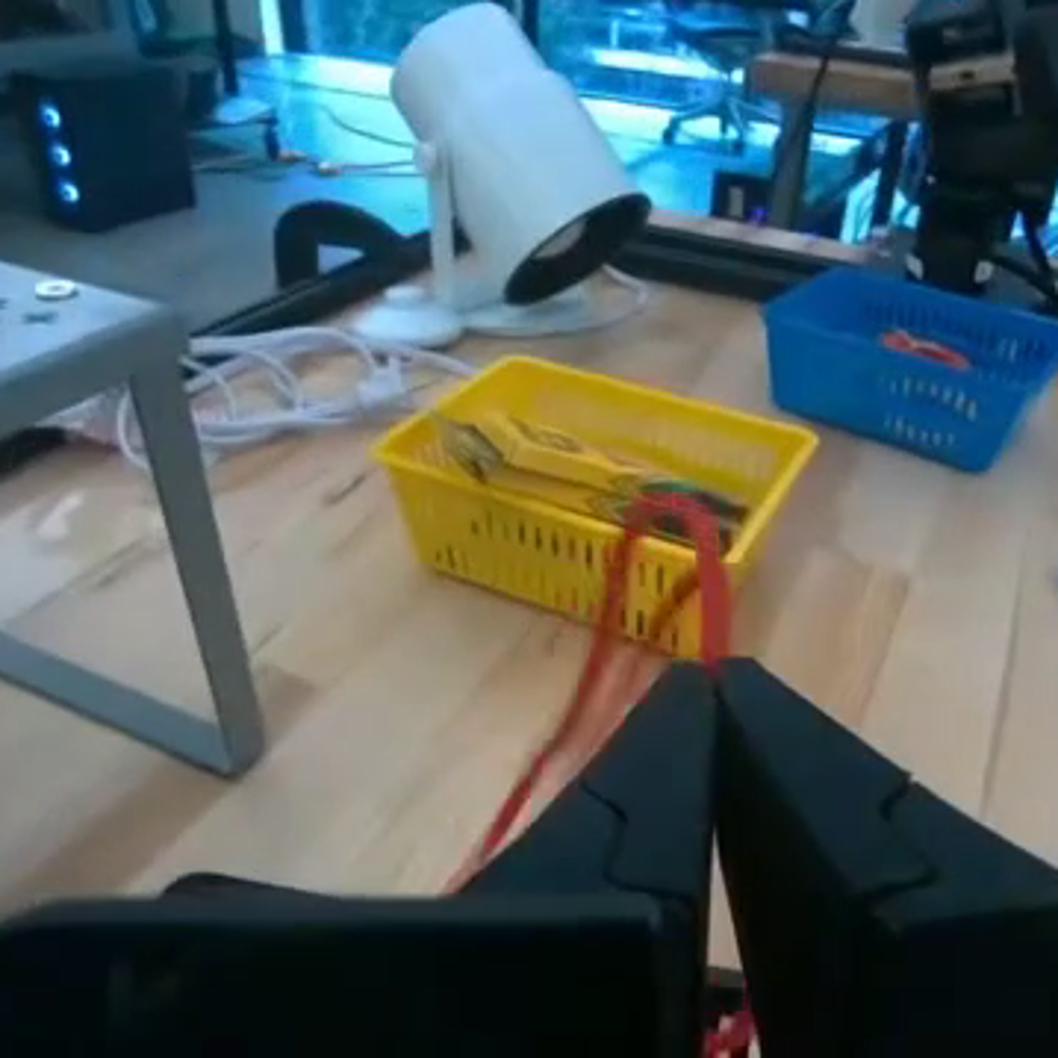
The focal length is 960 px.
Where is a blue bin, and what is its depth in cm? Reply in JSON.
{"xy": [935, 408], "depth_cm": 49.4}
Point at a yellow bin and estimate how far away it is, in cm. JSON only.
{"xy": [511, 543], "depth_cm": 36.5}
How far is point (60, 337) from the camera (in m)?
0.207
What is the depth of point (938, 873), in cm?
6.0
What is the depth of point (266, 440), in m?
0.486
